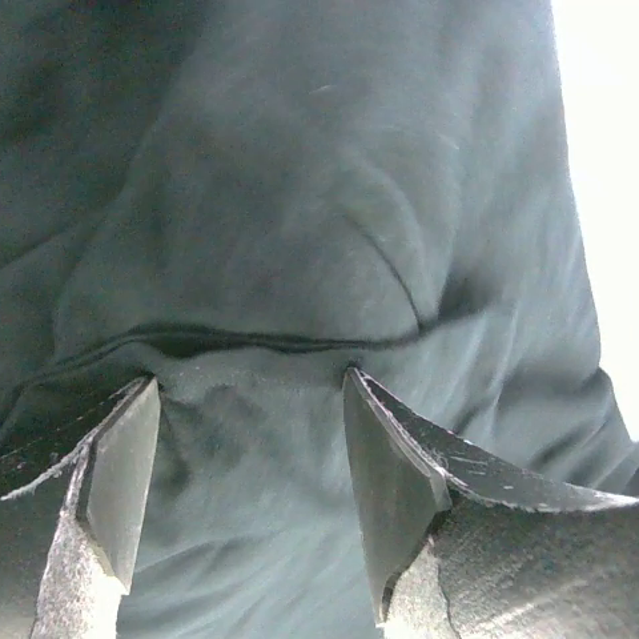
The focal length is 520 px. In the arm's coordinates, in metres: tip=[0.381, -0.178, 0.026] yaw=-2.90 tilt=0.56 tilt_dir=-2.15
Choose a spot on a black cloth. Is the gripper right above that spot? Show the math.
Black cloth: at (260, 240)
Spot straight below the gripper: (247, 387)
Offset right in the image ≈ 0.007 m
Offset up in the image ≈ 0.041 m
Image right, in the arm's axes = (cos(yaw), sin(yaw)) = (cos(-2.90), sin(-2.90)) = (-0.971, -0.239)
Image up, in the arm's axes = (-sin(yaw), cos(yaw)) = (0.239, -0.971)
Move = offset right × image right + offset up × image up = 0.007 × (-0.971, -0.239) + 0.041 × (0.239, -0.971) = (0.003, -0.041) m
New position = tip + move = (0.381, -0.178) + (0.003, -0.041) = (0.384, -0.219) m
Distance to move = √(0.003² + (-0.041)²) = 0.041 m
Lined up (within 0.02 m)? 0.041 ≥ 0.02, so no
